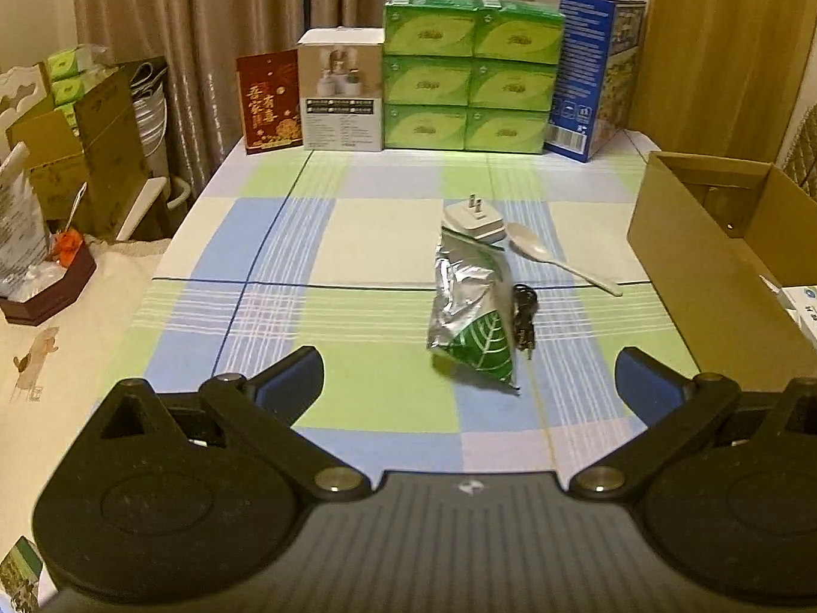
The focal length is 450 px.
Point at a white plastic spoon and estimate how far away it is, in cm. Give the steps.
Position in the image: (527, 243)
Edge pixels: (505, 228), (599, 288)
Size in pixels = √((599 - 505)² + (288 - 228)²) = 112 px
Physical size ≈ 13.0 cm
Depth = focal length · physical size / size in pixels = 450 · 13.0 / 112 = 52.2 cm
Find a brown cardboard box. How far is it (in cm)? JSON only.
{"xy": [714, 224], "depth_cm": 37.4}
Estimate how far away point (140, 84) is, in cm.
112.1
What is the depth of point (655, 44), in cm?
78.3
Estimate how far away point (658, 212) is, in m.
0.488
